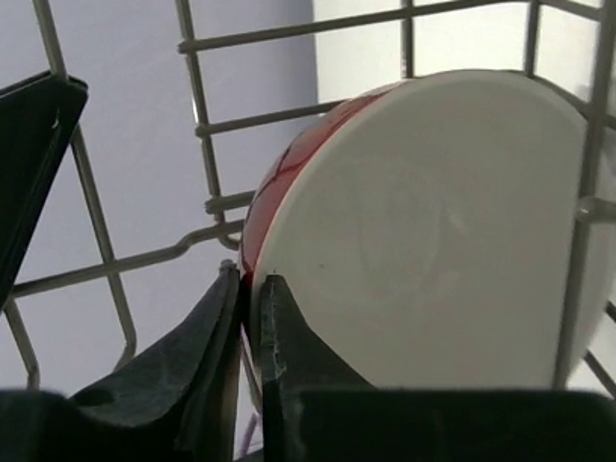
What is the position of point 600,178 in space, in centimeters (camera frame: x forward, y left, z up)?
(17.3, -8.3, 1.5)

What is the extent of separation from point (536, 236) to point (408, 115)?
60mm

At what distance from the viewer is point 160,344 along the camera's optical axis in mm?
96

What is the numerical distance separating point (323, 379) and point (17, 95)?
0.138m

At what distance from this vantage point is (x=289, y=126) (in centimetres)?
62.2

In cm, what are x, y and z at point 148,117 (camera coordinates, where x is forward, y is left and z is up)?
(57.4, 15.7, 11.2)

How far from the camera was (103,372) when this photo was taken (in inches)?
26.58

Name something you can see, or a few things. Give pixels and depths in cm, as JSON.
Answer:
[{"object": "red bowl", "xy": [429, 233], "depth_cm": 17.4}]

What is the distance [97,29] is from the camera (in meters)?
0.525

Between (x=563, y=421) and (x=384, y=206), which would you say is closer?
(x=563, y=421)

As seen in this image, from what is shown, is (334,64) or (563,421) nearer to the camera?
(563,421)

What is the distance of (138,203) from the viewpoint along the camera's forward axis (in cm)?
60.8

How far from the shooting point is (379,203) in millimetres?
163

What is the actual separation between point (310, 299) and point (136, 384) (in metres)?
0.086

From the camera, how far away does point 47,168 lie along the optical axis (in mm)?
178

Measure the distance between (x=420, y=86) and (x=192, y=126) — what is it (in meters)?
0.472

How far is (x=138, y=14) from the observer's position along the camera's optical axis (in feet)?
1.743

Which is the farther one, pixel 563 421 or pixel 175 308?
pixel 175 308
